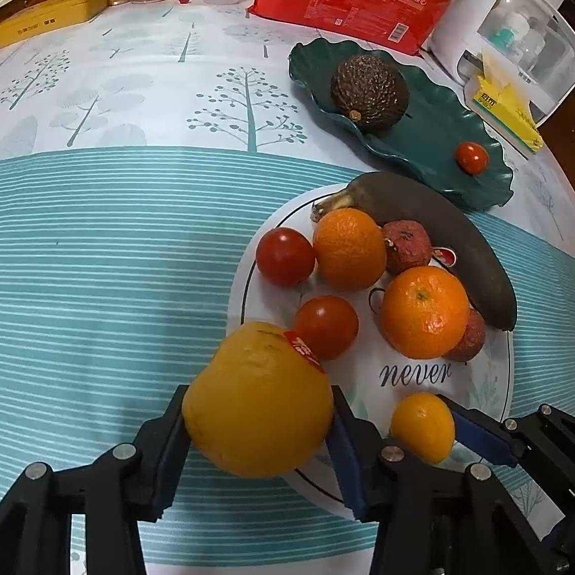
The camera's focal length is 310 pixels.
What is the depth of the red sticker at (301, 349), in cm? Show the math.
Physical size ≈ 1.7 cm
Opposite edges: (286, 330), (320, 371)
Apparent size = √((320 - 286)² + (371 - 330)²) = 53 px
Distance from the camera = focal length × physical size / apparent size = 310 × 1.7 / 53 = 9.9 cm
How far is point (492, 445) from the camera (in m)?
0.102
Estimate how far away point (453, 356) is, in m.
0.140
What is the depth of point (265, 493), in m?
0.121
